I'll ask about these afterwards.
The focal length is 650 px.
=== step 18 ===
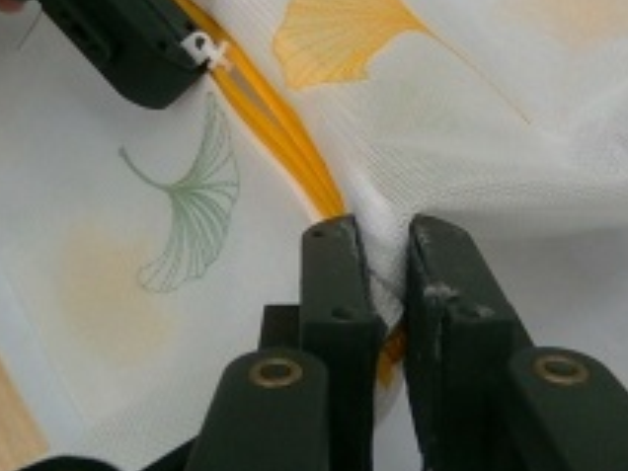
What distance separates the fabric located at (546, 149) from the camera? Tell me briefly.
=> About 154mm.
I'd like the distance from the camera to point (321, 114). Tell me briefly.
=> Around 138mm.
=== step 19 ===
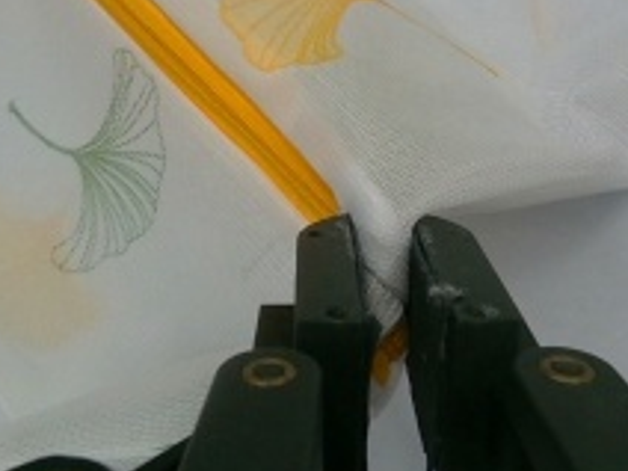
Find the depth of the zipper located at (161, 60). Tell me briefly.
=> Somewhere near 174mm.
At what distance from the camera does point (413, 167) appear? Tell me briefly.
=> It's 122mm away.
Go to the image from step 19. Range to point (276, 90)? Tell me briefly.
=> Roughly 147mm.
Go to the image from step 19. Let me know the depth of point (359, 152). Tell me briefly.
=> I'd estimate 124mm.
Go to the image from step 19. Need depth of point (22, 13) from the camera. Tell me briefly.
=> Approximately 205mm.
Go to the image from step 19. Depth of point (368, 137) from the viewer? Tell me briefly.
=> Depth: 128mm.
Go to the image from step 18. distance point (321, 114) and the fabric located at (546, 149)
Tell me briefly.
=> Approximately 57mm.
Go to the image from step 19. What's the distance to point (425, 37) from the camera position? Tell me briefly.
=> Approximately 158mm.
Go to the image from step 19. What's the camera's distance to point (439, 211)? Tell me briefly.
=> 116mm.
